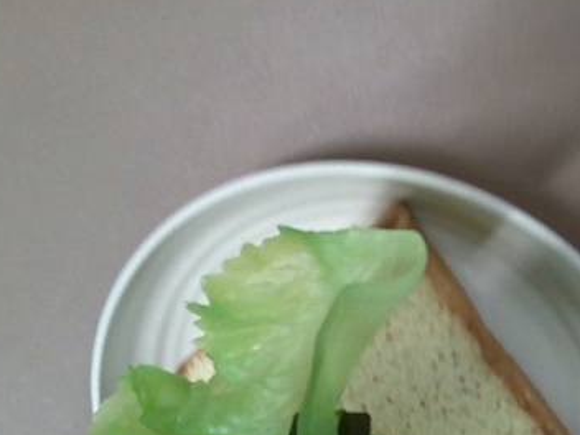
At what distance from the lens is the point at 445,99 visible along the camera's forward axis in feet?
0.643

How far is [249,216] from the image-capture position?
20.9 centimetres

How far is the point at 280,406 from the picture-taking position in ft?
0.476

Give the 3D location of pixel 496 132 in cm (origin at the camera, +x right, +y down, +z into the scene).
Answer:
(6.5, -2.7, 19.3)

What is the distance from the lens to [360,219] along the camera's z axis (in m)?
0.202

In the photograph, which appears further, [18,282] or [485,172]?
[18,282]

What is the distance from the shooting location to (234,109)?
8.77 inches

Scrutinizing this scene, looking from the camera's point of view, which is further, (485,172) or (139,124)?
(139,124)

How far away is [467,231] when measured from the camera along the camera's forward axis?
192 millimetres

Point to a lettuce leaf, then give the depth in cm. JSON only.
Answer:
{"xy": [290, 333], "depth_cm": 14.3}

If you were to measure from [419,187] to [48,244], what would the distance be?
15.9 centimetres

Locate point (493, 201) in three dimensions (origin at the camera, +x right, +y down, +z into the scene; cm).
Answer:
(5.7, -0.4, 17.3)

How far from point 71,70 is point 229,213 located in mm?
86

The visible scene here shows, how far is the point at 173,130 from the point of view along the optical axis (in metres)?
0.233

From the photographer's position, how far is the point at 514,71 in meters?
0.186

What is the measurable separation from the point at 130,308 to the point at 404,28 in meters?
0.132

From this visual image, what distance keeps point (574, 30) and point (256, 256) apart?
11.4 centimetres

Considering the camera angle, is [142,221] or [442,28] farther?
[142,221]
